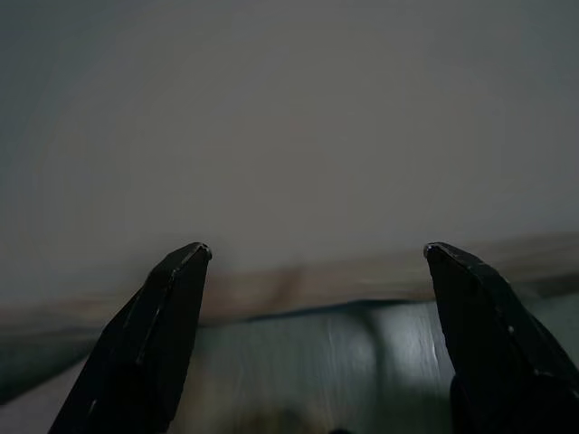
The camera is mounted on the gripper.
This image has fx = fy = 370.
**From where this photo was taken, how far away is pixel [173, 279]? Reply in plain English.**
Estimated at 3.2 in.

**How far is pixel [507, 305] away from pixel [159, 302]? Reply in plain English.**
approx 2.9 in

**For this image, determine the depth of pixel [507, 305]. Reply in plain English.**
3.0 in from the camera.

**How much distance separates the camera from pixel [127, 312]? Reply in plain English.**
3.0 in from the camera.

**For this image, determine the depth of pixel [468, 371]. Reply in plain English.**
That's 3.3 in.

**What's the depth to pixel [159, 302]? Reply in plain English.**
It's 3.0 in away.

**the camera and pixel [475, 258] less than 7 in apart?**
Yes

